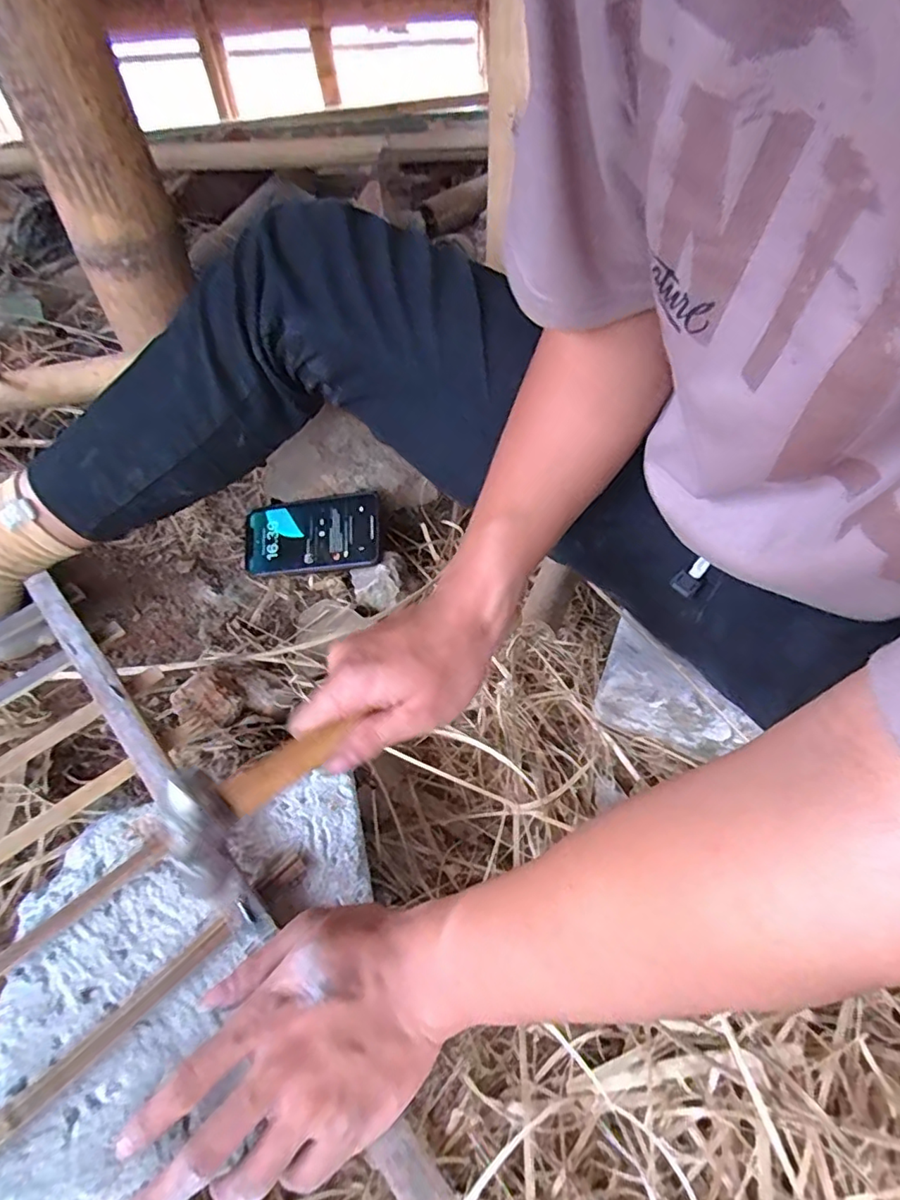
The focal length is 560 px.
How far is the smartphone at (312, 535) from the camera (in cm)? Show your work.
Edges: (244, 541), (381, 529)
Physical size parallel to the image plane ~ 14.6 cm
Size in the image = sqrt((381 - 244)**2 + (541 - 529)**2) = 138 px
Distance = focal length * physical size / size in the image = 560 * 14.6 / 138 = 59.2 cm
